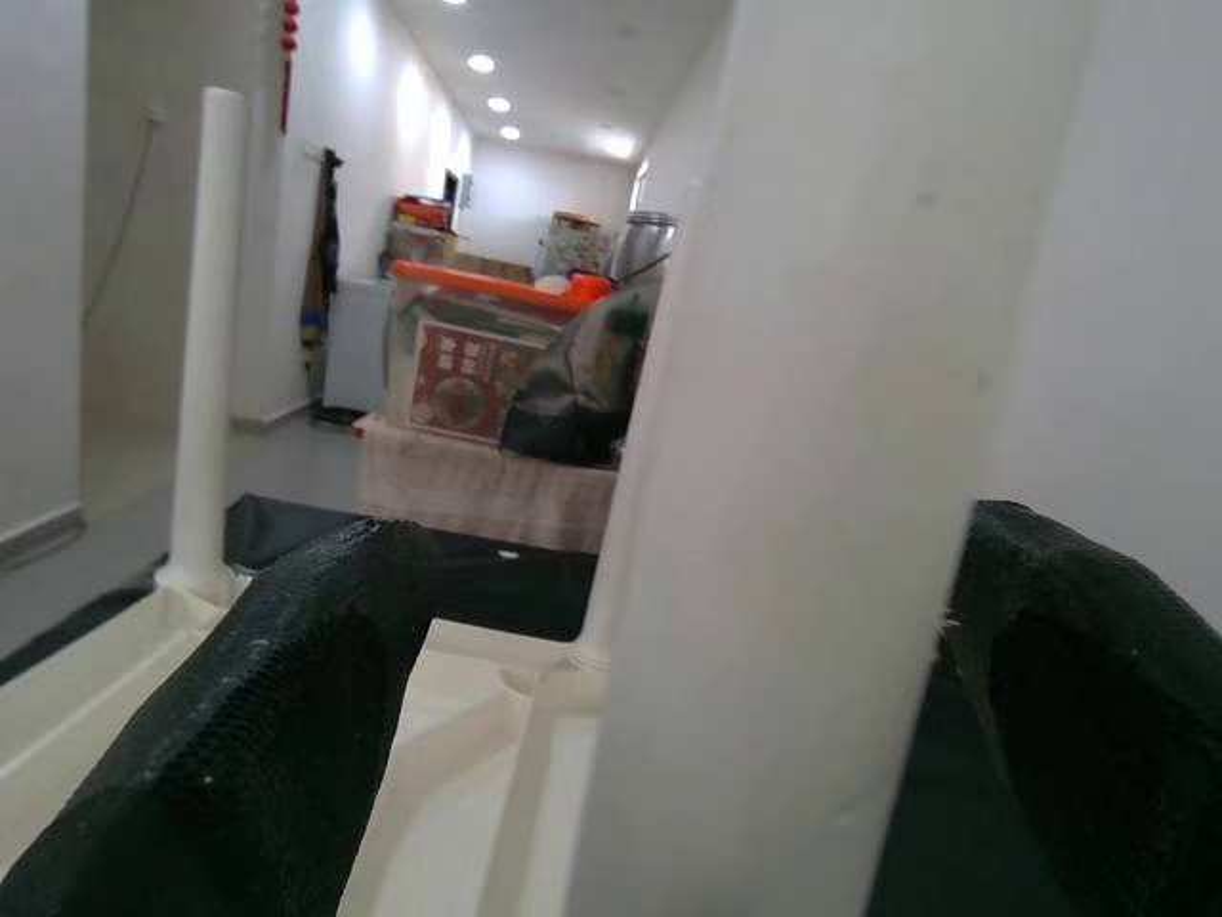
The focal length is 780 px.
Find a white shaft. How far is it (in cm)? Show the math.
Position in the image: (197, 572)
Endpoints: (195, 592), (211, 88)
Size in pixels = sqrt((211 - 195)**2 + (592 - 88)**2) = 504 px
Actual size ~ 33.9 cm
Distance = focal length * actual size / size in pixels = 780 * 33.9 / 504 = 52.5 cm
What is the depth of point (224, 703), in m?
0.06
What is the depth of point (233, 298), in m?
0.50
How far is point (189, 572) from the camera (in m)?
0.55
